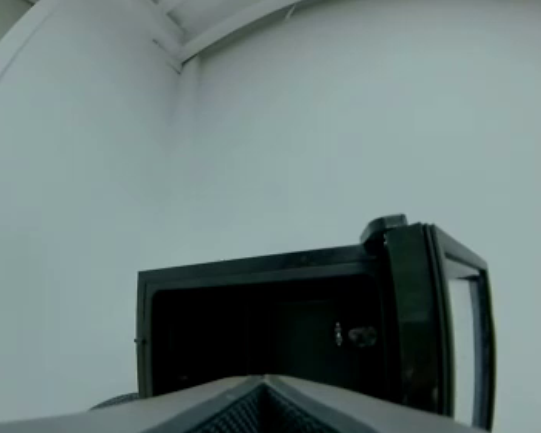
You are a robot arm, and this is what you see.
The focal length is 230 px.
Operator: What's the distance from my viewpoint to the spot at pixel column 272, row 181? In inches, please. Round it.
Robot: Around 39 in.
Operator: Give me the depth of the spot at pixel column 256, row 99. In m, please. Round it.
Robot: Around 1.20 m.
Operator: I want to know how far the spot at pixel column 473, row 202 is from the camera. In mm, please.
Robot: Around 654 mm.
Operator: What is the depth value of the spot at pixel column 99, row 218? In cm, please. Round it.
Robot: Around 85 cm.
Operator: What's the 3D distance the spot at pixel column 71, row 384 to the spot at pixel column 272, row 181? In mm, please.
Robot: Around 1112 mm.
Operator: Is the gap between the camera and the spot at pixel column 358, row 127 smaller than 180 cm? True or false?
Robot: True.
